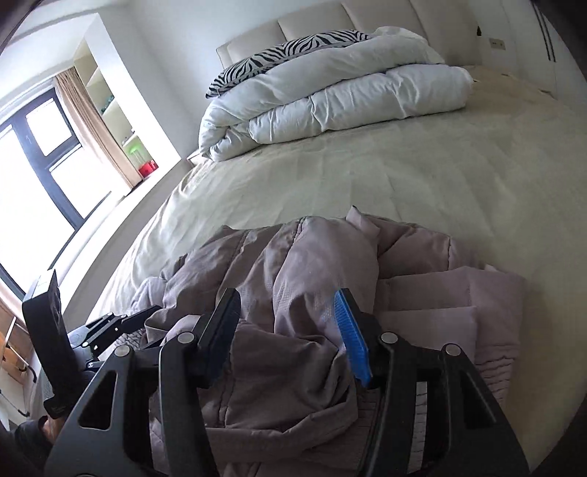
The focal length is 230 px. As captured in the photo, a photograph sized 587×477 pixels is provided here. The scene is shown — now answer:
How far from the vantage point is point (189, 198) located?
64.2 cm

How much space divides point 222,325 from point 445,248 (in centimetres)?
20.4

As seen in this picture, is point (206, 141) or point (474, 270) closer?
point (474, 270)

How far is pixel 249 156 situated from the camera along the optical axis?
27.72 inches

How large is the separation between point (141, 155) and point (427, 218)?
233.1 centimetres

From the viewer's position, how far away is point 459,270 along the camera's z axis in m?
0.153

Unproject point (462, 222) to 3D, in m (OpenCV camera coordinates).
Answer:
(0.233, -0.019, 0.236)

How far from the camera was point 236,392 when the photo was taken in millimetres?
121

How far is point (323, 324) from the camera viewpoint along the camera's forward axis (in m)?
0.141

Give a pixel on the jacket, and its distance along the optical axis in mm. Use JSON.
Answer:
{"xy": [294, 279], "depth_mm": 176}

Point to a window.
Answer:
(33, 165)

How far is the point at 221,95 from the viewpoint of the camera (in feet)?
2.110

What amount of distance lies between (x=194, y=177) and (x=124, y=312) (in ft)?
1.911

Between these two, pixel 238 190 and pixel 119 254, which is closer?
pixel 238 190

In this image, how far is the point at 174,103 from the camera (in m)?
1.527

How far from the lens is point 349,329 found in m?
0.089

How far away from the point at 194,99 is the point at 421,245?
6.570ft

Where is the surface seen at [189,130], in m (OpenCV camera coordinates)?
(-0.840, -0.922, 1.689)

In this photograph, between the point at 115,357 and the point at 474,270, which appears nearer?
the point at 115,357
